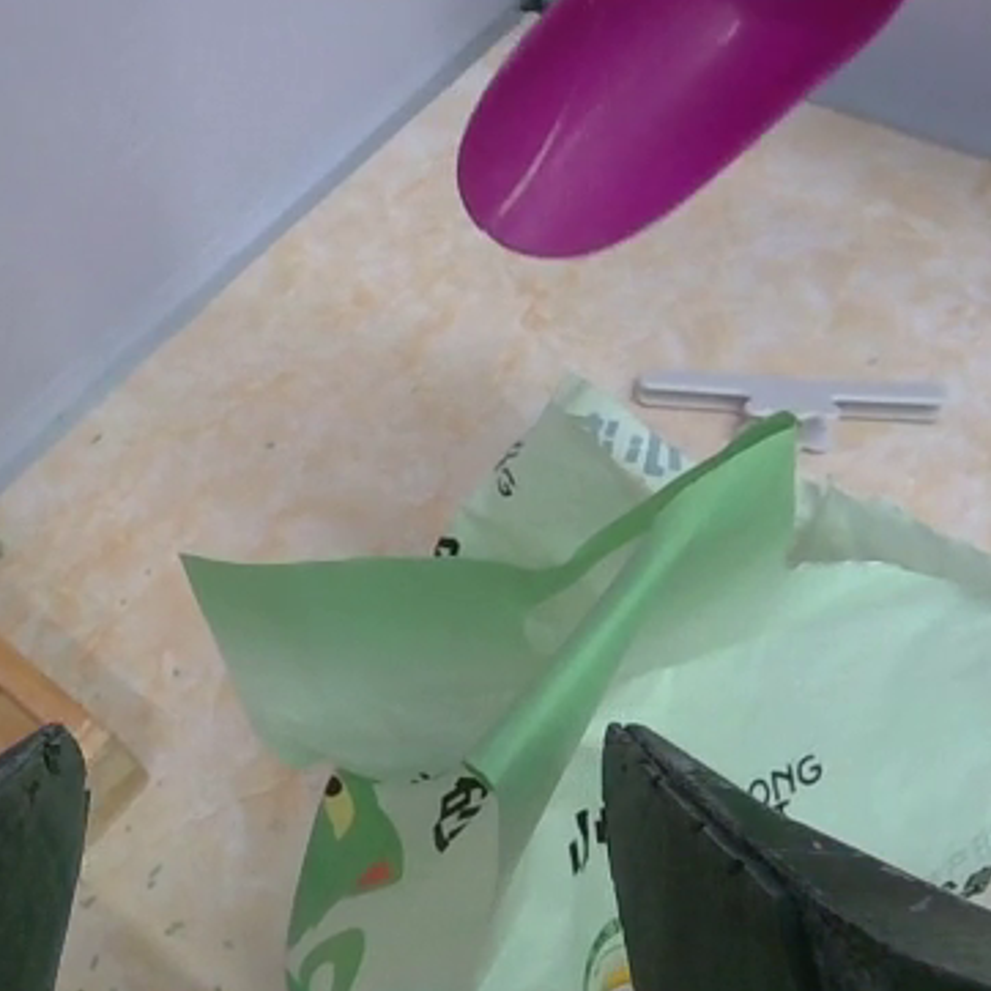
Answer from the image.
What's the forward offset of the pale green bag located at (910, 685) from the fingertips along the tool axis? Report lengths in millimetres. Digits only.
58
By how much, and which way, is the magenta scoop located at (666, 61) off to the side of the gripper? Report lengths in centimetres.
right by 7.5
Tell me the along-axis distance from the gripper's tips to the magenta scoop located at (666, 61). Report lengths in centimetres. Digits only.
18.2
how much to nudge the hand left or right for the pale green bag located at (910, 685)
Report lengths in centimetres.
right by 12.4
